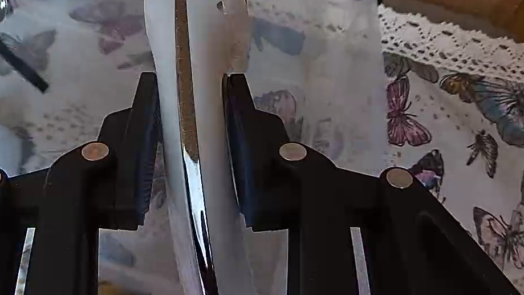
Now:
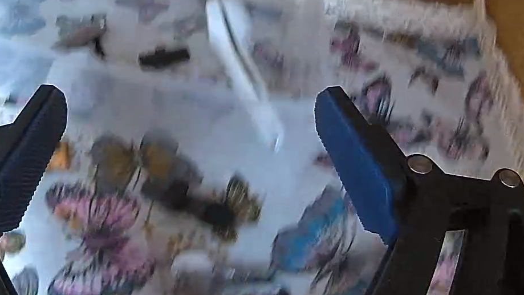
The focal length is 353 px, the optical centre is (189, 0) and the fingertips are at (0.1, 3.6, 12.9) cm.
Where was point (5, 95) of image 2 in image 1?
out of view
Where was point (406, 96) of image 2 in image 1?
[459, 180]
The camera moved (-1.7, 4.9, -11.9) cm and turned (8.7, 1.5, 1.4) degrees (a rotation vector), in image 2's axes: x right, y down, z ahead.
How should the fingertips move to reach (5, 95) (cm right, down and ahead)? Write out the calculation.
Same point in image 1: out of view, so can't triangulate
Depth ≈ 25.8 cm
Right of the camera ≈ -15.4 cm
Down from the camera ≈ 8.0 cm
Offset = (right, down, depth) − fingertips = (-15.4, 8.0, 25.8) − (0.1, 3.6, 12.9) = (-15.5, 4.4, 12.9) cm
Would the fingertips close on that exact spot? no
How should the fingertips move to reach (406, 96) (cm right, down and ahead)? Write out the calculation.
Same point in image 1: (459, 180)
Lens distortion: too large to triangulate
Depth ≈ 25.4 cm
Right of the camera ≈ 18.7 cm
Down from the camera ≈ 8.3 cm
Offset = (right, down, depth) − fingertips = (18.7, 8.3, 25.4) − (0.1, 3.6, 12.9) = (18.6, 4.7, 12.5) cm
Would the fingertips close on that exact spot? no
